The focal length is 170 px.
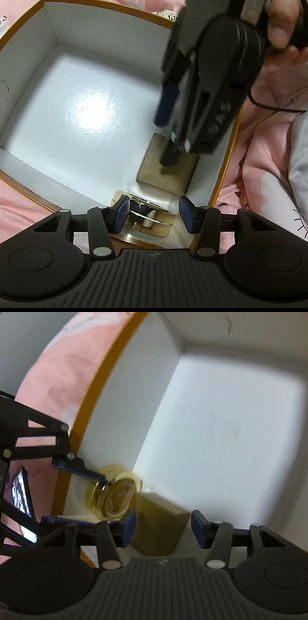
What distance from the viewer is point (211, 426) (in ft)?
0.67

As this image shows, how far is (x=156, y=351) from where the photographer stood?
19.9 cm

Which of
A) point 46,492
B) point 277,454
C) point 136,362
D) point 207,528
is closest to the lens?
point 207,528

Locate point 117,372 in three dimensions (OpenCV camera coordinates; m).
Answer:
(-0.042, -0.104, 0.176)

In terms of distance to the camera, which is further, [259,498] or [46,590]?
[259,498]

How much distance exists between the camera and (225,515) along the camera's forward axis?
7.21 inches

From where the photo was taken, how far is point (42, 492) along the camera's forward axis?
216mm

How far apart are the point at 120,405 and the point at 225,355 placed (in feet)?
0.53

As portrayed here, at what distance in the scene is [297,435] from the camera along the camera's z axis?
0.15 metres

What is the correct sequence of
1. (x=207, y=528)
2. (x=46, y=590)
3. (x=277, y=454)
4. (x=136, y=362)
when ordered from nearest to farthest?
1. (x=46, y=590)
2. (x=207, y=528)
3. (x=277, y=454)
4. (x=136, y=362)

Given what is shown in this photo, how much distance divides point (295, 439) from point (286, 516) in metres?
0.09

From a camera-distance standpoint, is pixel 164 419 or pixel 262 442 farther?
pixel 164 419

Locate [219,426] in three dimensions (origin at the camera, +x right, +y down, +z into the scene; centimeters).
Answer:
(7.8, -4.8, 20.0)

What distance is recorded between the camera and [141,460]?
0.792 feet

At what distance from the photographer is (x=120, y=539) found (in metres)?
0.10

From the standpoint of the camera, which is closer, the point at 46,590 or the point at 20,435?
the point at 46,590

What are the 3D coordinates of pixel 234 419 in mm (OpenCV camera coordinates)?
(95, -56, 190)

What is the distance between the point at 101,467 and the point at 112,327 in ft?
0.80

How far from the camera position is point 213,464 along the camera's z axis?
7.81 inches

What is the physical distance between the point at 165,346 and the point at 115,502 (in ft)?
0.71

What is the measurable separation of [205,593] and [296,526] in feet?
0.55

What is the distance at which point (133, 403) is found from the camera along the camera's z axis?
21.2 cm

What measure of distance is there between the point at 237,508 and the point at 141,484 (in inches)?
4.92
